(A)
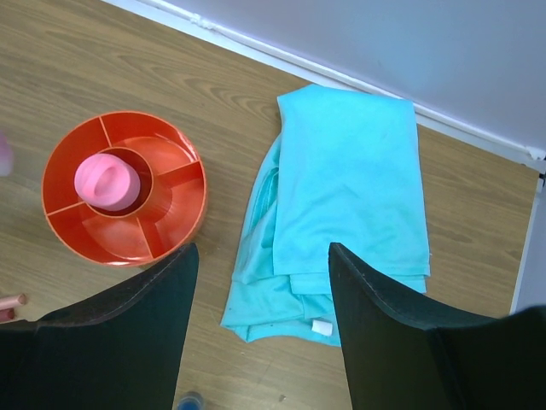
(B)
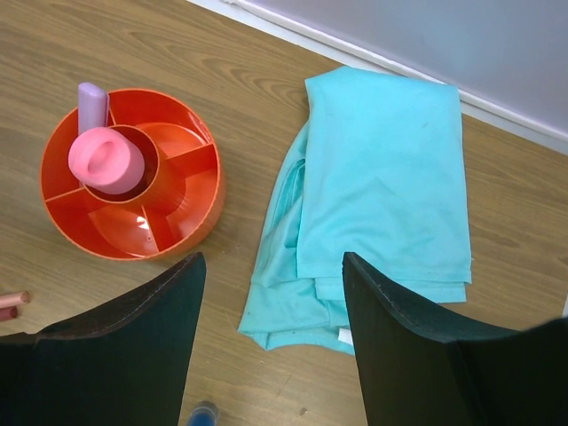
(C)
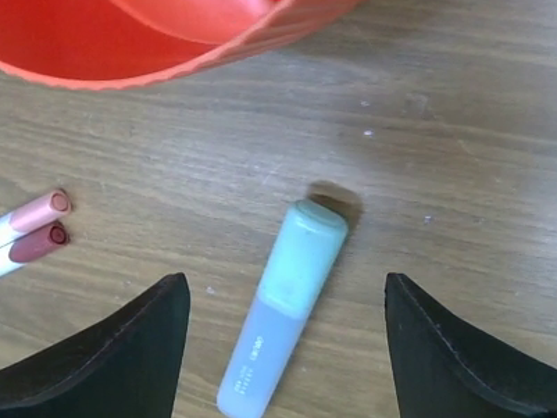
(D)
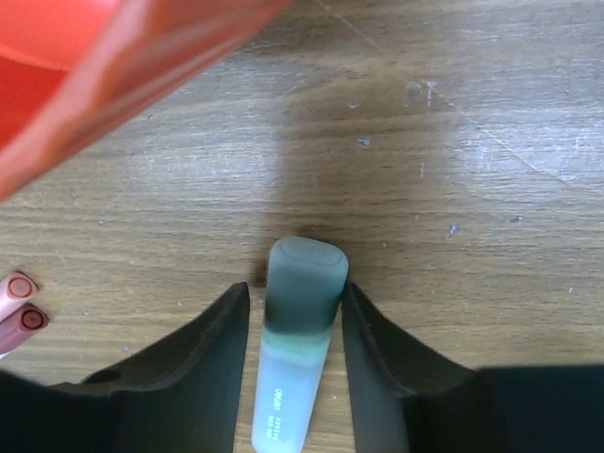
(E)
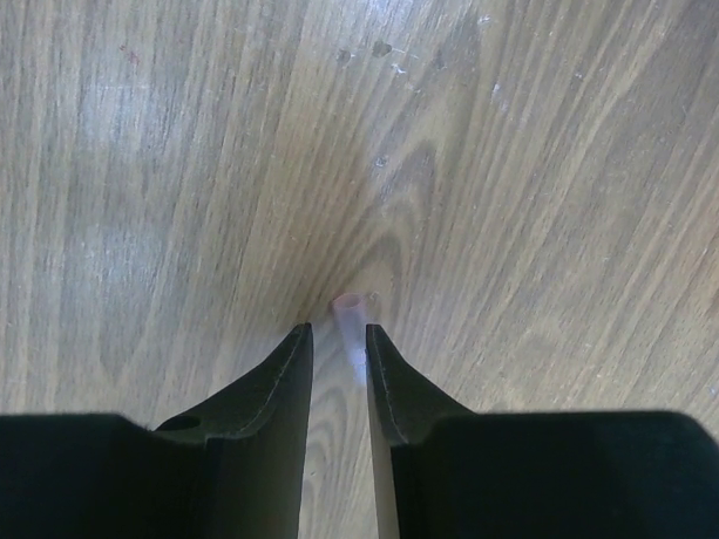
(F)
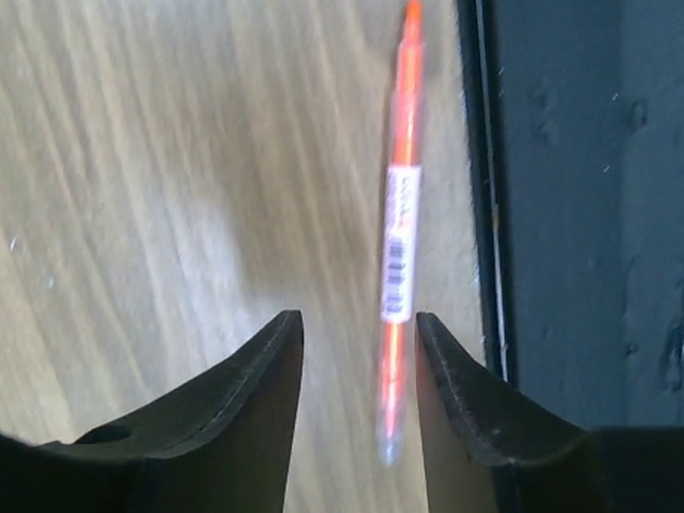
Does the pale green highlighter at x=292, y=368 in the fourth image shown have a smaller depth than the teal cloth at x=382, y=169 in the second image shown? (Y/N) Y
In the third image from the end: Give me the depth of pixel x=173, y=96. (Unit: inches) 5.0 in
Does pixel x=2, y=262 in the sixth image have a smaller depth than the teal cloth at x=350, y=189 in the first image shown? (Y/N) Y
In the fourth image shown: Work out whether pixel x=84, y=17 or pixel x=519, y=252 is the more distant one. Pixel x=519, y=252
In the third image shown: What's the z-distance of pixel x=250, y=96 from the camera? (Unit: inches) 8.2 in
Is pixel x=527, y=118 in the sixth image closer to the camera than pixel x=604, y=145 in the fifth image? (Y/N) N
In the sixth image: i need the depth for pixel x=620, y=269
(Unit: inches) 7.6 in
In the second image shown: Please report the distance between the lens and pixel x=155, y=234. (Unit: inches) 11.5 in
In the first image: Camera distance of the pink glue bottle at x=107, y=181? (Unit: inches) 10.1 in
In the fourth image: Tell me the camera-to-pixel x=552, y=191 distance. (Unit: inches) 4.7 in
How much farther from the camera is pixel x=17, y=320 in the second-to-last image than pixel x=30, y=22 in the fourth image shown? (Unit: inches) 1.8 in
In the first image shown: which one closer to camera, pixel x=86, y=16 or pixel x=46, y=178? Pixel x=46, y=178
